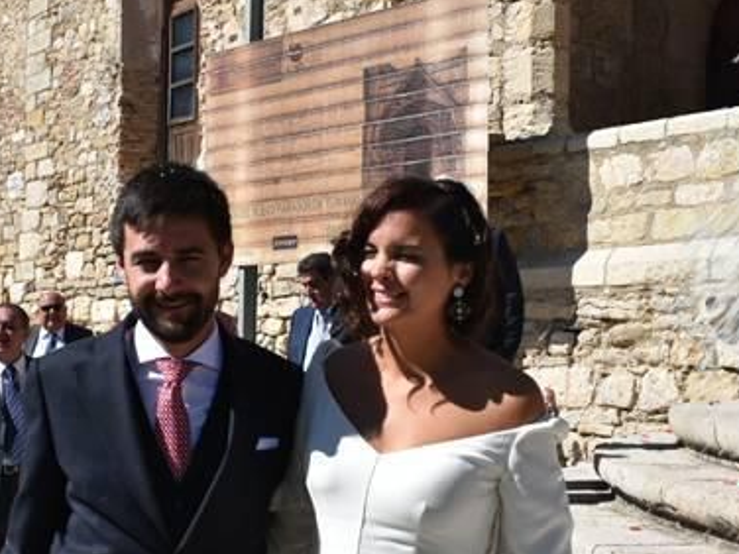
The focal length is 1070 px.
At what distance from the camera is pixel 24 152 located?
14.3 metres

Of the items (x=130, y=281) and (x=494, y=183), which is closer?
(x=130, y=281)

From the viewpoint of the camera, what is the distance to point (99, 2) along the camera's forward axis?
519 inches

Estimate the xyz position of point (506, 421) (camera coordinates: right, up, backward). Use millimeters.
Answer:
(215, -231, -1719)

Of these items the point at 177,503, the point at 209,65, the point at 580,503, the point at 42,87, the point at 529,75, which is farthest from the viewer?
the point at 42,87

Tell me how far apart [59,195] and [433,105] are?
22.6 feet

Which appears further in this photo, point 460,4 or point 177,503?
point 460,4

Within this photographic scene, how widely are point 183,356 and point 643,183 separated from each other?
6006 mm

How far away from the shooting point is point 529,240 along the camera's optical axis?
26.5 feet

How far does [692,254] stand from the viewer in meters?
7.11

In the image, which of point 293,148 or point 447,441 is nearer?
point 447,441

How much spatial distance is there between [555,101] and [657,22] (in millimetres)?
1710

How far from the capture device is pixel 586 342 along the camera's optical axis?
7.71 metres

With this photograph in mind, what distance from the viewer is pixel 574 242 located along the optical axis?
7.81 meters

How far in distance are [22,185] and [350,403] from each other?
13424 mm

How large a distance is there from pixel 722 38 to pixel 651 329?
4.08m

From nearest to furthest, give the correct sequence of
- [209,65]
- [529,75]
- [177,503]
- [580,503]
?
[177,503], [580,503], [529,75], [209,65]

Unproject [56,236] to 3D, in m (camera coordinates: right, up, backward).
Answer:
(-4.06, 0.53, -13.61)

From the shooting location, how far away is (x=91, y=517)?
5.55ft

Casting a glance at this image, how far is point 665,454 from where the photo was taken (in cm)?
553

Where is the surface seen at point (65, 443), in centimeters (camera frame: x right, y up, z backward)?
(-51, -28, -175)

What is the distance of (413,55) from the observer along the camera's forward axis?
8.63 m

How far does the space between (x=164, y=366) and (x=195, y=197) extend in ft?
0.97
